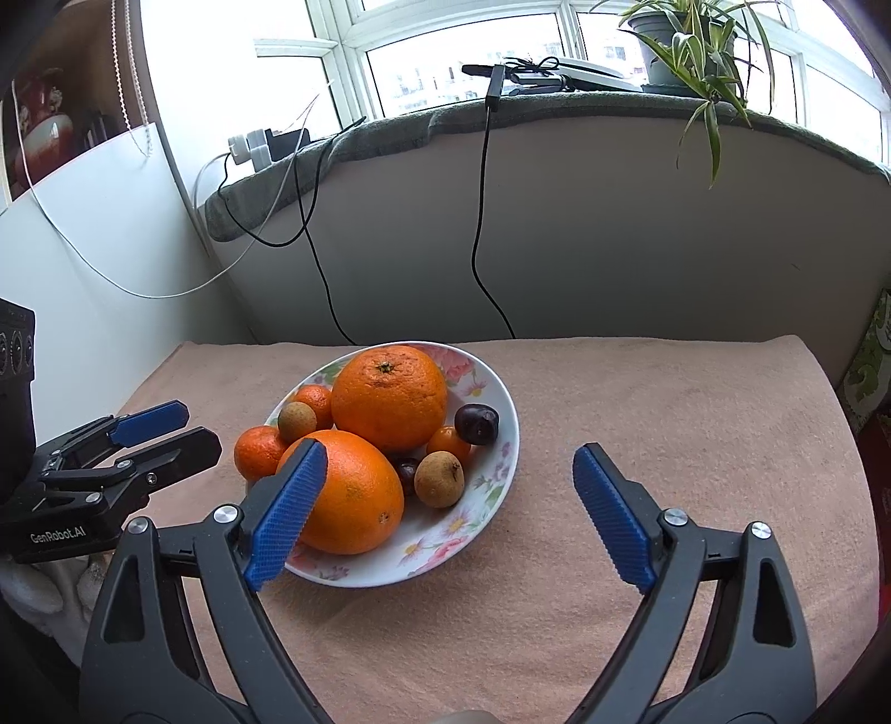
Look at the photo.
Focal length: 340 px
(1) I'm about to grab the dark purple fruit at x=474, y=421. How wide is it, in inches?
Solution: 0.9 inches
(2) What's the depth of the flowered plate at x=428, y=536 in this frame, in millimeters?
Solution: 154 millimeters
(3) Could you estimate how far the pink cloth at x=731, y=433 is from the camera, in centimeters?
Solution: 16.4 centimeters
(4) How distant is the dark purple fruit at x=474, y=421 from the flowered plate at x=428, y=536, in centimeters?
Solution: 6.6 centimeters
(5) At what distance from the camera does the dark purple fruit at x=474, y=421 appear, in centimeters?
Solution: 18.1 centimeters
